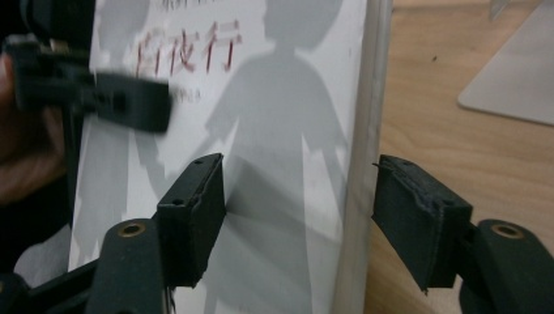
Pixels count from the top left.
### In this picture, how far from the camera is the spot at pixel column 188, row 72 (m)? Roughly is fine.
Depth: 0.13 m.

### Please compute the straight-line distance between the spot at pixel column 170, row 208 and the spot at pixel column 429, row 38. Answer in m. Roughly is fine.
I get 0.29 m.

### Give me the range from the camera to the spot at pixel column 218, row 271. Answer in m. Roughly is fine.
The spot at pixel column 218, row 271 sits about 0.10 m away.

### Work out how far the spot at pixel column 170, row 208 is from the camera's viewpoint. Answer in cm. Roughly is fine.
Estimated at 6 cm.

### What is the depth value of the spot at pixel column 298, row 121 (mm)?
The depth is 83 mm.

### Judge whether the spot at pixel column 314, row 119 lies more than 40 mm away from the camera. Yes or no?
yes

